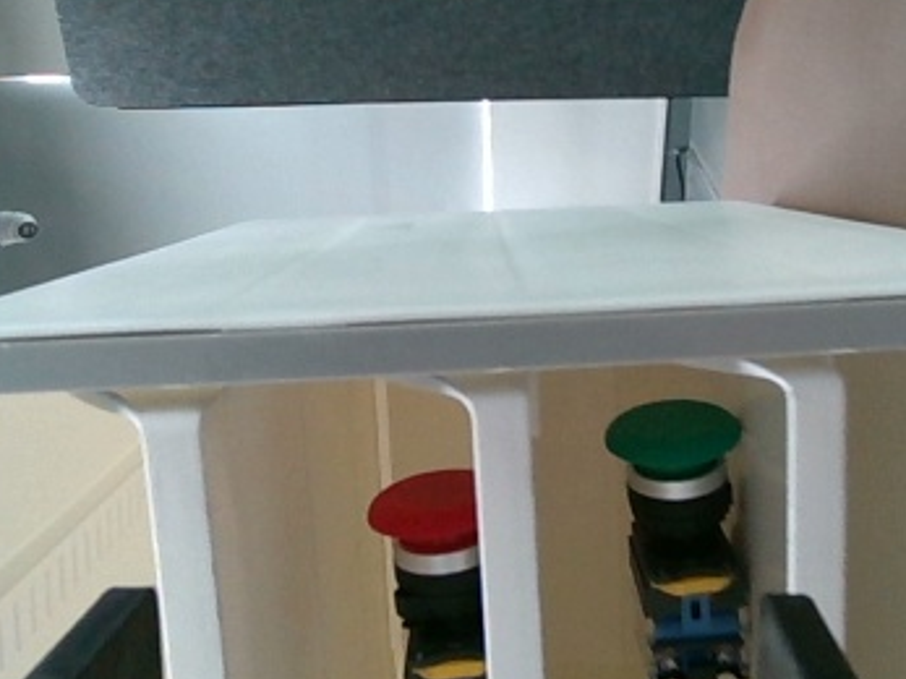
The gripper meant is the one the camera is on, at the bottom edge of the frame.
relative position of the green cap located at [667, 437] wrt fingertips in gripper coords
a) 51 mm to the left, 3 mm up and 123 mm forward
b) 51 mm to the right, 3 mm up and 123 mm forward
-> b
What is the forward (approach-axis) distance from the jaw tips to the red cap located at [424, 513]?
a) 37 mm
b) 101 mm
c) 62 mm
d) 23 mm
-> b
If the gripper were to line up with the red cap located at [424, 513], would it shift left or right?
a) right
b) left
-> b
